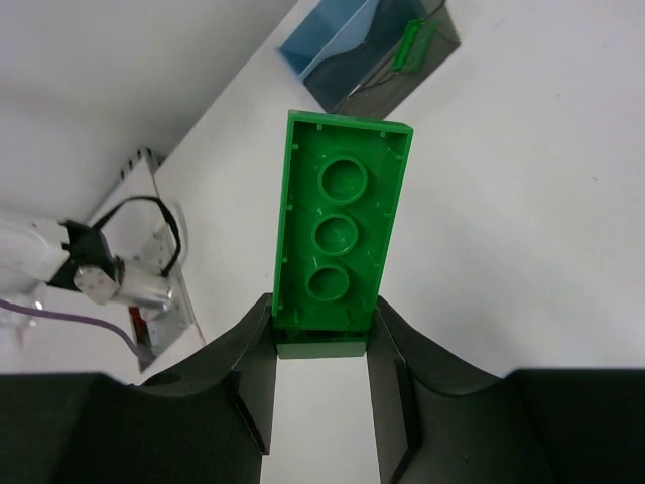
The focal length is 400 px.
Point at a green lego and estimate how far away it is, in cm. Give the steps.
Pixel: (344, 161)
Opposite edges: (279, 233), (388, 243)
Apparent size = sqrt((388 - 279)^2 + (243 - 233)^2) = 109 px
Actual size: about 3.2 cm
Depth = focal length * actual size / apparent size = 400 * 3.2 / 109 = 11.7 cm
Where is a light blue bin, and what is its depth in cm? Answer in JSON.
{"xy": [303, 52], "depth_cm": 52.2}
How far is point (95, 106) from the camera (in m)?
0.718
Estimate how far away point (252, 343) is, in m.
0.096
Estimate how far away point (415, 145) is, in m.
0.430
